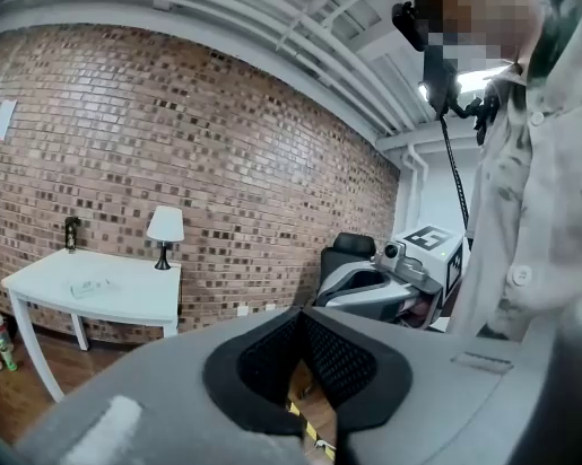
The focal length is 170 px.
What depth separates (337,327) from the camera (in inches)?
3.38

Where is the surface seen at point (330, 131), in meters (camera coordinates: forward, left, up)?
(1.529, -0.395, 1.020)

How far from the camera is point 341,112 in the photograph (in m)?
1.567

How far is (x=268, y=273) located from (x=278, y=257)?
0.158m

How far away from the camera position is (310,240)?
1585 mm

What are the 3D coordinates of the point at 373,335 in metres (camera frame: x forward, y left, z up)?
(0.073, -0.041, -0.053)

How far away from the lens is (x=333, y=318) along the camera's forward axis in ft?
0.319

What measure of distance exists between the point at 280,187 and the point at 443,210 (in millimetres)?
2048

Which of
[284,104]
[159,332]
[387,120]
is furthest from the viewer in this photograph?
[387,120]

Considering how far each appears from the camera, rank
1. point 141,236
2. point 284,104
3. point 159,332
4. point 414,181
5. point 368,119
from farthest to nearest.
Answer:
point 414,181 → point 368,119 → point 284,104 → point 159,332 → point 141,236

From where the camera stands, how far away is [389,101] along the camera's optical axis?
1264mm

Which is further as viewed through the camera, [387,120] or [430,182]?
[430,182]

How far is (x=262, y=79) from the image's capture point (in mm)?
1088

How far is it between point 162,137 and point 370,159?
7.018 ft

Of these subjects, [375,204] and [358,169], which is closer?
[358,169]

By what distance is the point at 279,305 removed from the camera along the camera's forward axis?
1504 mm

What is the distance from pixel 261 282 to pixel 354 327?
136.8 centimetres

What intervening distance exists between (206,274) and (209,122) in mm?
1063

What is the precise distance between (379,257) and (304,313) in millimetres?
161

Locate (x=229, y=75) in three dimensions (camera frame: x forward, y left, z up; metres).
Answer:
(0.955, 0.469, 1.181)

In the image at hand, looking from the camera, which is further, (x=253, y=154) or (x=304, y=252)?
(x=304, y=252)

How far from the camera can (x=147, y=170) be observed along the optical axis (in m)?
0.834

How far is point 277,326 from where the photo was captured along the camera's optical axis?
0.089 m
